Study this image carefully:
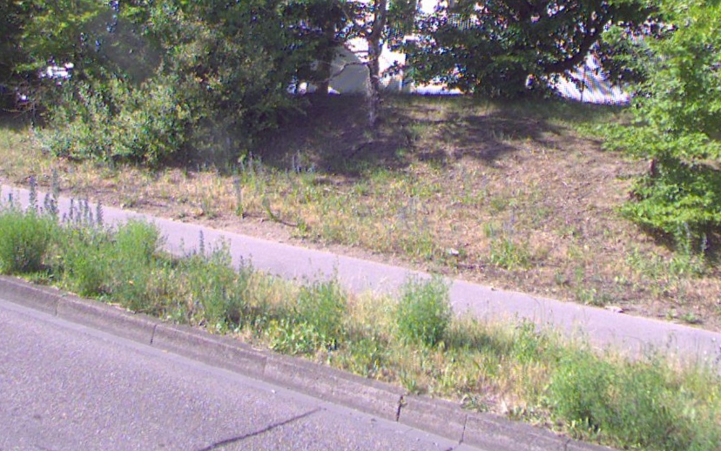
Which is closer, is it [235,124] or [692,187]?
[692,187]

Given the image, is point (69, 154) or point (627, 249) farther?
point (69, 154)

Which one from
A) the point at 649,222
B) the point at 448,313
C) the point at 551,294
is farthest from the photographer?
the point at 649,222

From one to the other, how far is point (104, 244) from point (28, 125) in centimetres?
983

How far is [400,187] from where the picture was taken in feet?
40.7

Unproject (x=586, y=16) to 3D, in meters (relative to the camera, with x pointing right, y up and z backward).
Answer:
(3.56, 3.18, -13.59)

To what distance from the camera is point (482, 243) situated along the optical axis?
10.6 meters

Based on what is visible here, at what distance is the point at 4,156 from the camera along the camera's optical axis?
14707mm

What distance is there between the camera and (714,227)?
10.5 m

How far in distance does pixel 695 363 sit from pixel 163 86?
928 centimetres

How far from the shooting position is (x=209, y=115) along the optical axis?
43.5ft

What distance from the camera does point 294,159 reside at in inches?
535

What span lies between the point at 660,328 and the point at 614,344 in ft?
4.14

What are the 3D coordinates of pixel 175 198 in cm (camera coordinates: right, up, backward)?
(-269, 38, -1230)

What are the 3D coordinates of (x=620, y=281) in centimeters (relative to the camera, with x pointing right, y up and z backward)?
(276, -56, -942)

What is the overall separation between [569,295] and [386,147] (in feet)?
16.8

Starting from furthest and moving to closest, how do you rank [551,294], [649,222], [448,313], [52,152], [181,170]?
[52,152] → [181,170] → [649,222] → [551,294] → [448,313]

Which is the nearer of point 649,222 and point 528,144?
point 649,222

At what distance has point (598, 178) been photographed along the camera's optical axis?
1211 centimetres

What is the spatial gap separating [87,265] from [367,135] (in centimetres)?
789

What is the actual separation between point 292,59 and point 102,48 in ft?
15.6

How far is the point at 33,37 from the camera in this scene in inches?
610

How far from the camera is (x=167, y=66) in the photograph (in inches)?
555
